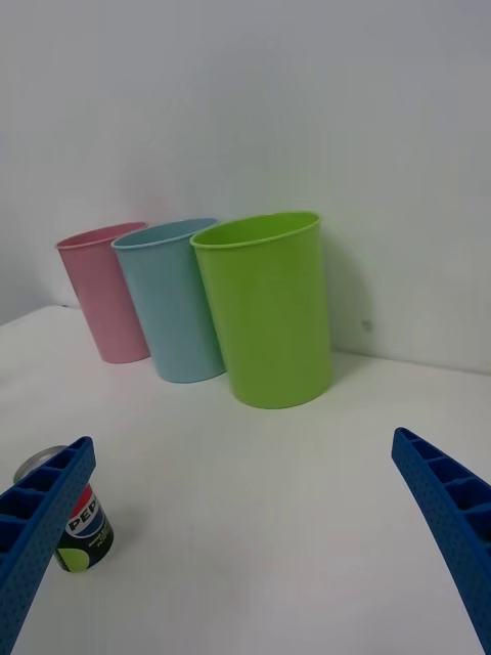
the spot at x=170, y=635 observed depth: 11.7 in
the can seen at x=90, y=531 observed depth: 13.9 in
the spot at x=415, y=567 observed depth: 12.2 in
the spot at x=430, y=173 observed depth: 17.6 in
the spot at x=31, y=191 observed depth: 38.3 in
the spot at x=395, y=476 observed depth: 15.4 in
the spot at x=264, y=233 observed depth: 22.4 in
